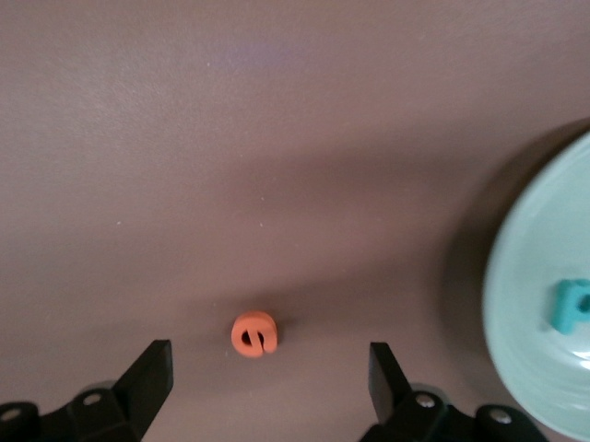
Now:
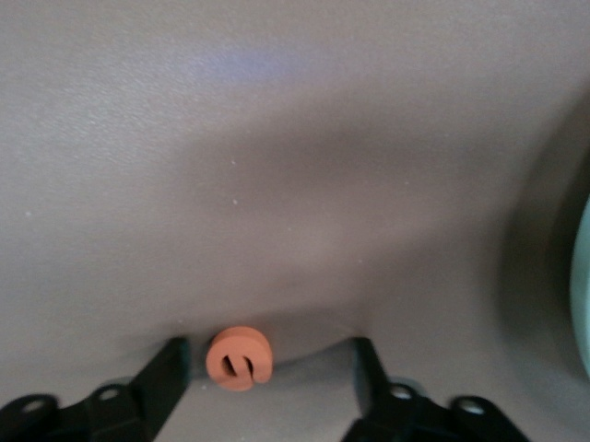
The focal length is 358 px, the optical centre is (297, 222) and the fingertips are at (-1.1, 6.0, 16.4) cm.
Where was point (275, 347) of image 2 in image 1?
[280, 326]
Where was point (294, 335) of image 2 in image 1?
[294, 319]
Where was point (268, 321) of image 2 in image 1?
[277, 308]
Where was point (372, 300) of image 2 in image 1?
[350, 297]
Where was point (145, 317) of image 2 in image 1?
[190, 300]
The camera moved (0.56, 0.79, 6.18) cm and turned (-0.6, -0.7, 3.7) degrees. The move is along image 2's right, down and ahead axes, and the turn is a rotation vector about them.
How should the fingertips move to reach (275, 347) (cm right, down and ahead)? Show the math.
Match in image 1: (280, 326)
Lens distortion: small
With the camera's turn undone = (280, 326) rotated by (0.6, 0.7, -3.7) degrees = (291, 323)
Disparity in y = 323 - 347 = -24 px
Pixels from centre = 323 - 222 = 101 px
Depth = (focal length · move down - pixels from centre · move ahead) / disparity = (358 · 0.79 - 101 · 6.18) / (-24) = (282.82 - 624.18) / (-24) = -341.36 / (-24) = 14.2 cm
Right of the camera = (x - centre x) · depth / focal length = (275 - 297) · 14.2 / 358 = -0.9 cm
Down from the camera = (y - centre y) · depth / focal length = (347 - 222) · 14.2 / 358 = 5.0 cm
From the fingertips = (right, down, depth) - fingertips = (-0.9, 5.0, 14.2) - (-1.1, 6.0, 16.4) = (0.2, -1.0, -2.2) cm
Between the fingers? maybe
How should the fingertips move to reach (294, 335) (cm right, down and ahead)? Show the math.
Match in image 1: (294, 319)
Lens distortion: small
With the camera's turn undone = (294, 319) rotated by (0.6, 0.7, -3.7) degrees = (305, 315)
Disparity in y = 315 - 335 = -20 px
Pixels from centre = 315 - 222 = 93 px
Depth = (focal length · move down - pixels from centre · move ahead) / disparity = (358 · 0.79 - 93 · 6.18) / (-20) = (282.82 - 574.74) / (-20) = -291.92 / (-20) = 14.6 cm
Right of the camera = (x - centre x) · depth / focal length = (294 - 297) · 14.6 / 358 = -0.1 cm
Down from the camera = (y - centre y) · depth / focal length = (335 - 222) · 14.6 / 358 = 4.6 cm
From the fingertips = (right, down, depth) - fingertips = (-0.1, 4.6, 14.6) - (-1.1, 6.0, 16.4) = (1.0, -1.4, -1.8) cm
Between the fingers? maybe
